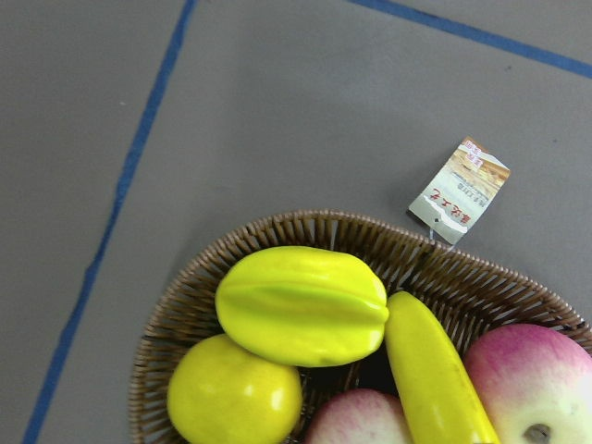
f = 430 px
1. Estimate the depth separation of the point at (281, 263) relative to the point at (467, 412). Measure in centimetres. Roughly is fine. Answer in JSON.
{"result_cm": 4}
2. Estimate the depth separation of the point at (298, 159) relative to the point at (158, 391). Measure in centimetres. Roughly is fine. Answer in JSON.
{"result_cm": 4}
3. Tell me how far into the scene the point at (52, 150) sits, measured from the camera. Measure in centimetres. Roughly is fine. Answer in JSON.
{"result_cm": 31}
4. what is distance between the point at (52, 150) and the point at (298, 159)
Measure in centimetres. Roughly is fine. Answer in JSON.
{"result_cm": 18}
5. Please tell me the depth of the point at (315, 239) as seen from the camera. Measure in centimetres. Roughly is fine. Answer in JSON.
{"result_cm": 28}
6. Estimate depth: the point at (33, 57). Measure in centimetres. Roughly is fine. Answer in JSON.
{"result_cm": 32}
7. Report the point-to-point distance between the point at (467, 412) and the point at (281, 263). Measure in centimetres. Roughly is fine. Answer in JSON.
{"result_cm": 13}
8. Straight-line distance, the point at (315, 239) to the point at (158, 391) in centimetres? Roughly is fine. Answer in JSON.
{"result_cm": 14}
